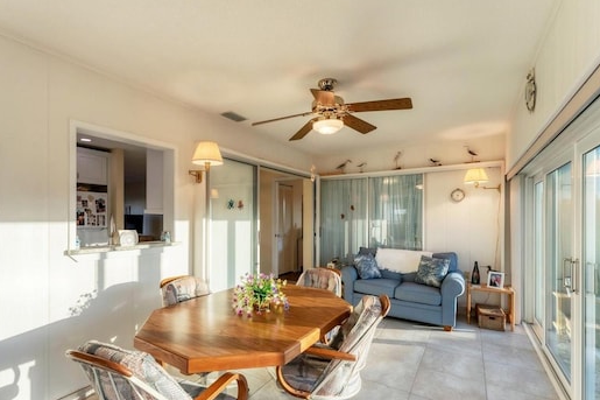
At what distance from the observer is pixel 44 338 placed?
6.78 ft

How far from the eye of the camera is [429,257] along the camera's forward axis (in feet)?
15.2

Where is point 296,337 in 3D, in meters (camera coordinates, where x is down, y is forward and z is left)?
(0.76, 1.67, 0.02)

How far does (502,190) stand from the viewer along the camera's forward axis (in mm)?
4608

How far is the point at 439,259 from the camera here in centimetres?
449

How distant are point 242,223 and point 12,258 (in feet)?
8.19

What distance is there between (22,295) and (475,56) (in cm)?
374

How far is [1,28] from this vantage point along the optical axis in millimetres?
1947

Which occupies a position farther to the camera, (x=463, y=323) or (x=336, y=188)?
(x=336, y=188)

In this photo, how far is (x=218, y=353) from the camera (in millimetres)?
1440

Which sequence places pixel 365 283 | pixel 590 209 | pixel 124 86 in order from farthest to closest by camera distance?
1. pixel 365 283
2. pixel 124 86
3. pixel 590 209

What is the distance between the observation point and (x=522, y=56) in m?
2.57

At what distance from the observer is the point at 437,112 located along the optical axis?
3.80m

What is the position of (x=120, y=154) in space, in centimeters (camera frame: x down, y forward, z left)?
(-65, 433, 260)

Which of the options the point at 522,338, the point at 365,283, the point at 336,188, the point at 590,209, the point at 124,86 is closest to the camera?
the point at 590,209

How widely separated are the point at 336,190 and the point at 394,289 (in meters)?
2.18

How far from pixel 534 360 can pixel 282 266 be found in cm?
469

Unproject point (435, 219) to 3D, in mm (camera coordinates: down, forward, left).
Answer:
(335, 5098, -2111)

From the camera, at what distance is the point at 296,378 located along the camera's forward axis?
181 centimetres

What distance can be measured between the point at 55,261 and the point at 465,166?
16.8 feet

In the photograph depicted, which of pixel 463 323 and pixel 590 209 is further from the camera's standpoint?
pixel 463 323

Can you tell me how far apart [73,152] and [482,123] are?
178 inches

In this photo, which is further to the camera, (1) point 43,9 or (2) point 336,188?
(2) point 336,188
